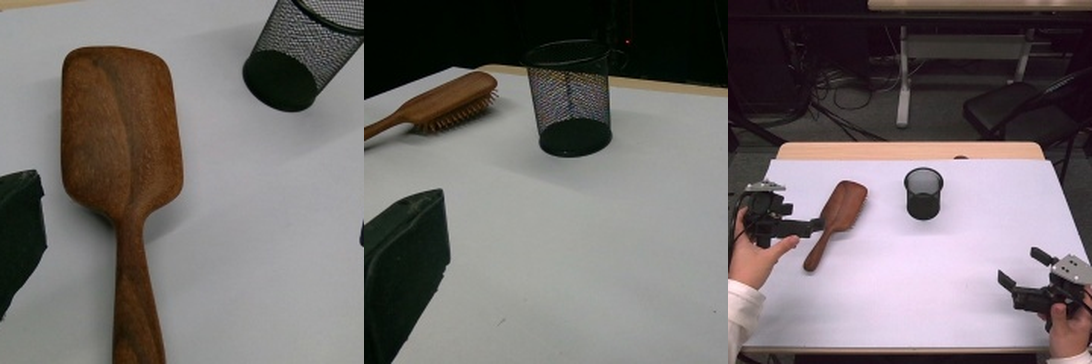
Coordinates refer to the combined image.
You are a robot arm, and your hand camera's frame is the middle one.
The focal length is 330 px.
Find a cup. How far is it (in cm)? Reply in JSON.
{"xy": [572, 97], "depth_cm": 30.8}
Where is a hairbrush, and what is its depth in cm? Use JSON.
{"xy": [424, 109], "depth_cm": 41.1}
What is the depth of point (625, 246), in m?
0.23
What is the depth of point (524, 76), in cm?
59.3
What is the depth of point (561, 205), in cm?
28.2
